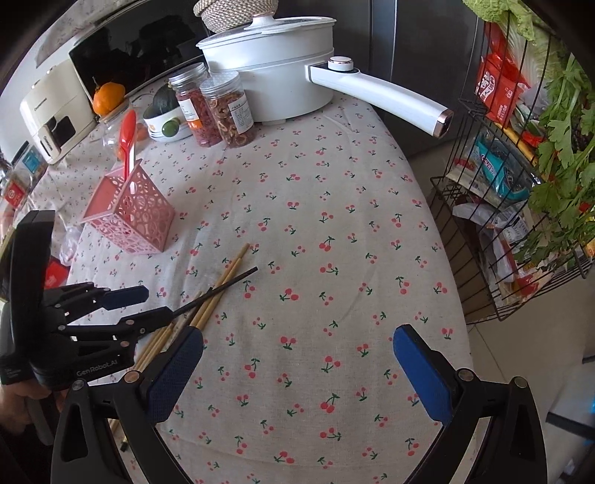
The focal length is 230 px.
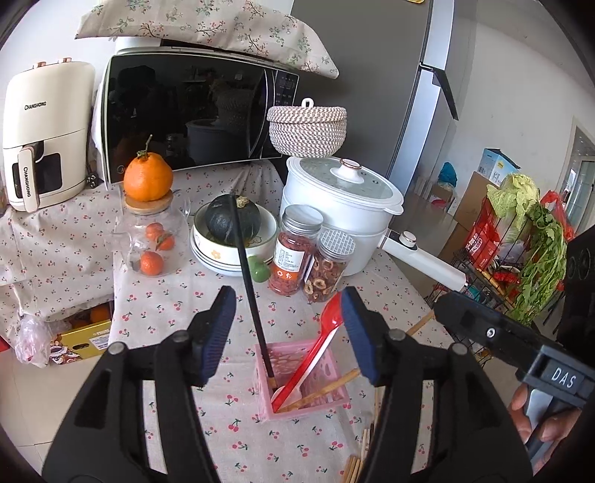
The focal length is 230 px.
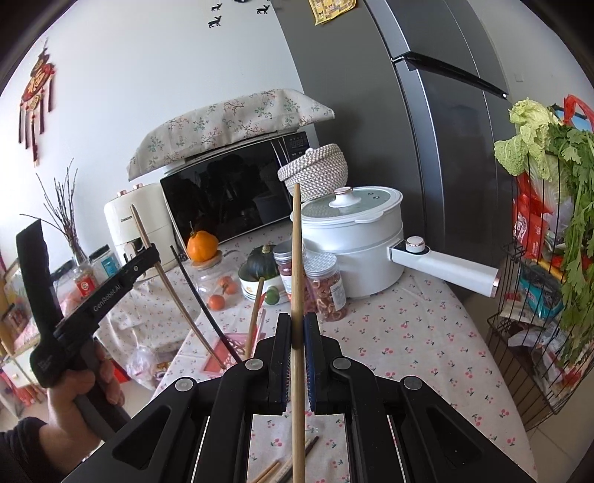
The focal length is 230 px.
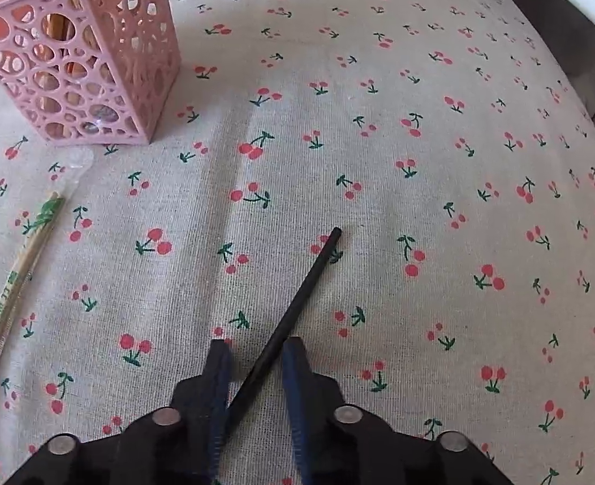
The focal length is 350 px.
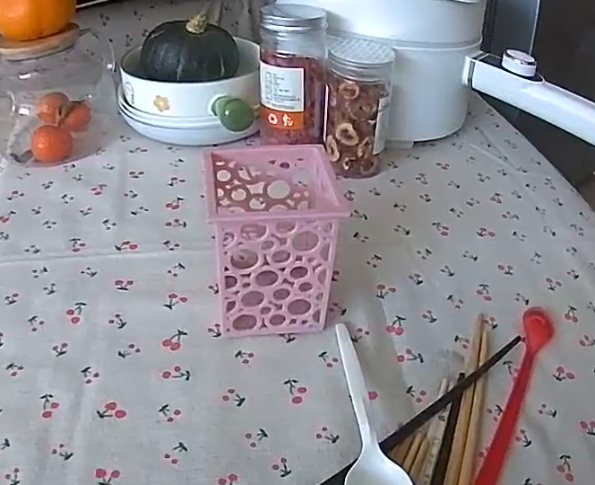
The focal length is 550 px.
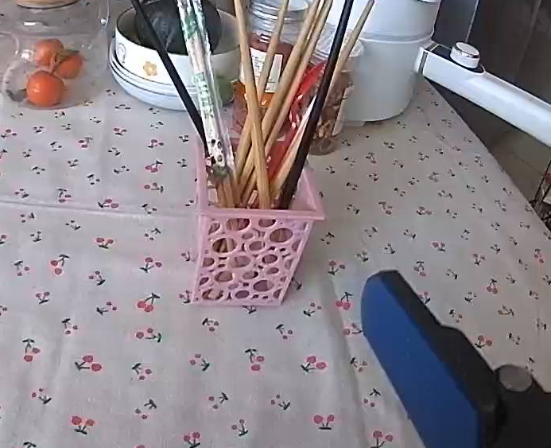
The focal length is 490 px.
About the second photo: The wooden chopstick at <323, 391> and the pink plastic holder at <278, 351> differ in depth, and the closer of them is the wooden chopstick.
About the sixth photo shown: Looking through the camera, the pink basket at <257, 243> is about three hundred twelve millimetres away.
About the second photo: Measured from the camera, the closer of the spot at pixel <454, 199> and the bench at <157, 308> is the bench at <157, 308>.
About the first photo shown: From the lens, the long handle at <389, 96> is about two hundred millimetres away.
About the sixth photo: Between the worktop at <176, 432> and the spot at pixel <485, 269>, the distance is three hundred eight millimetres.
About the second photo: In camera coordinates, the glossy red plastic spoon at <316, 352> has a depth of two hundred four millimetres.
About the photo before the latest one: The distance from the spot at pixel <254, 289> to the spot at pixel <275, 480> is one hundred twelve millimetres.
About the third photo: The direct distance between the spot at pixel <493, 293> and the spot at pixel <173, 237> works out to eight hundred twenty-eight millimetres.
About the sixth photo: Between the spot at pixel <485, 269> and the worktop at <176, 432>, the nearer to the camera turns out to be the worktop at <176, 432>.
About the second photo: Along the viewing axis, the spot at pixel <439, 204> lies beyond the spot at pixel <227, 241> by one thousand seven hundred eighty-one millimetres.
